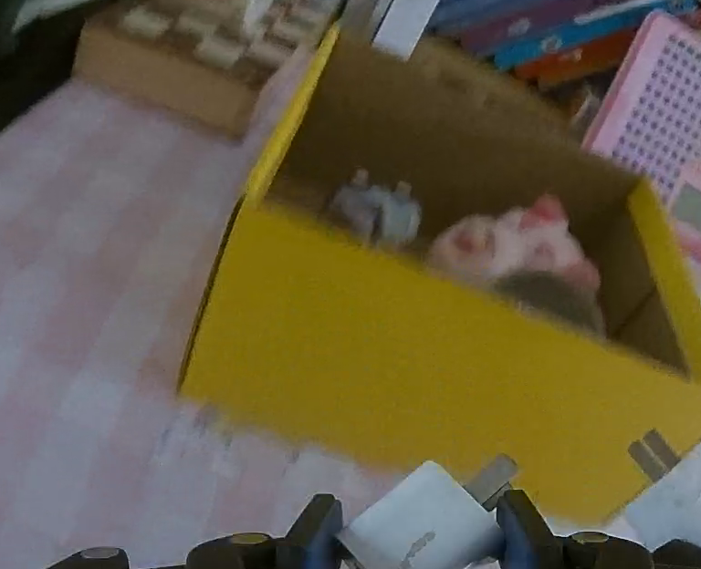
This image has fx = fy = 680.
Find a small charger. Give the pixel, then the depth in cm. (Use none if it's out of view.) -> (415, 549), 12.3 cm
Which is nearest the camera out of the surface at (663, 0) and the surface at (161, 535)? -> The surface at (161, 535) is closer.
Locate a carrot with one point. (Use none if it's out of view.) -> none
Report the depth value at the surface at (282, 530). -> That's 28.0 cm.
